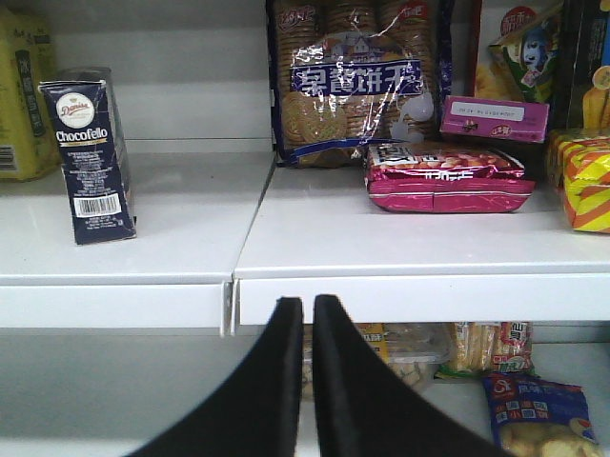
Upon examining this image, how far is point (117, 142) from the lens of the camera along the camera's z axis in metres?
0.36

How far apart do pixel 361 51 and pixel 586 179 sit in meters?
0.27

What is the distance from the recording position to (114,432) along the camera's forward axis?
574 millimetres

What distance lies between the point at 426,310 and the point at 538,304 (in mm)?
66

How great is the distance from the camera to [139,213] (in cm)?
42.2

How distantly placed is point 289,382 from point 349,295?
0.707 feet

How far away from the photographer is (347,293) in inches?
11.45

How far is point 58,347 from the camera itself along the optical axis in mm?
739

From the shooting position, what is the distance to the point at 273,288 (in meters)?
0.29

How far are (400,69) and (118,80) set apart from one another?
1.169ft

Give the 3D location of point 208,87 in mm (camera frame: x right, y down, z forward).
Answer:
(-124, -163, 605)

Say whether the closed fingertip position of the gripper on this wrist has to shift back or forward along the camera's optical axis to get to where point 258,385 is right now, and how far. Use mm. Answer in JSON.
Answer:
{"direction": "back", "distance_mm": 44}

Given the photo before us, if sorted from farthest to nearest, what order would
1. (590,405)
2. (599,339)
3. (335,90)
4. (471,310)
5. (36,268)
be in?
(599,339), (590,405), (335,90), (36,268), (471,310)

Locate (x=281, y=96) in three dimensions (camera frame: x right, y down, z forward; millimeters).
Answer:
(-26, -132, 527)

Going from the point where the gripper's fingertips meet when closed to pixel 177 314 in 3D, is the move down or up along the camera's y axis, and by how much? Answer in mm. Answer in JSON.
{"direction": "down", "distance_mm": 36}

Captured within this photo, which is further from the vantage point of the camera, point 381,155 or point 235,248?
point 381,155

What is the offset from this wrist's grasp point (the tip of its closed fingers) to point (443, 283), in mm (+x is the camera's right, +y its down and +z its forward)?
(84, 12, 167)

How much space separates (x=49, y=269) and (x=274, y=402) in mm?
308

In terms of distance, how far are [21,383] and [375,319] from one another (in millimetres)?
610

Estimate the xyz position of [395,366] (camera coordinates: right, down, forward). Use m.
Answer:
(0.107, 0.182, 0.561)

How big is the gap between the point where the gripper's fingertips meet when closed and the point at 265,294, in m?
0.18

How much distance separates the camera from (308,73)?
1.662ft

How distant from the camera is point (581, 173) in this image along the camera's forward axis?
314 mm

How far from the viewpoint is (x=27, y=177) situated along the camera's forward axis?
52.3cm

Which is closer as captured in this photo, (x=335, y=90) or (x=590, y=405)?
(x=335, y=90)

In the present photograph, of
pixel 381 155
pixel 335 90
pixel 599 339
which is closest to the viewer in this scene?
pixel 381 155

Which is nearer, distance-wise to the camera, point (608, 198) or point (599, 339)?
point (608, 198)
